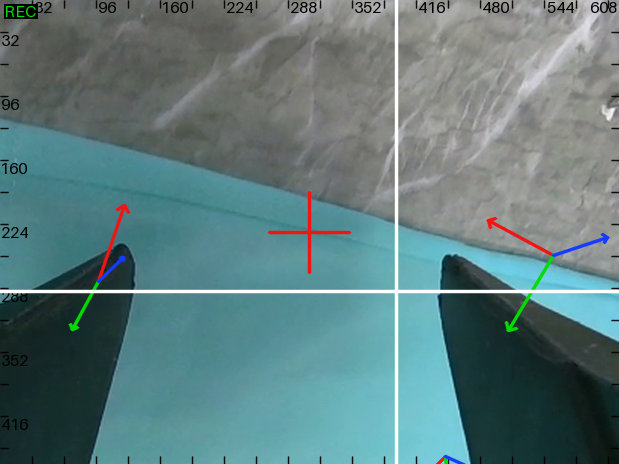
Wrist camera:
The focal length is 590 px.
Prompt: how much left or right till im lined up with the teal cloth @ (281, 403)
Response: 0.4 centimeters to the left

